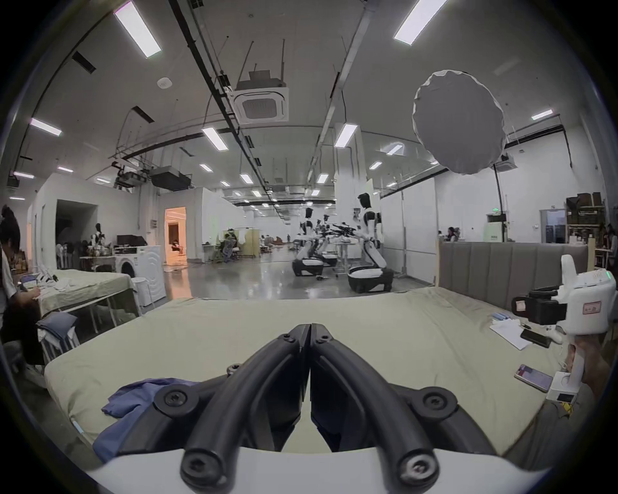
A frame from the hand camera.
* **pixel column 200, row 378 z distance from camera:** 0.38m
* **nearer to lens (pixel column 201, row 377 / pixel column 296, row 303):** pixel column 201, row 377
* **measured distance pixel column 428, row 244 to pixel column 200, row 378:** 3.32m
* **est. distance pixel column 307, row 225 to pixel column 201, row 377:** 3.84m
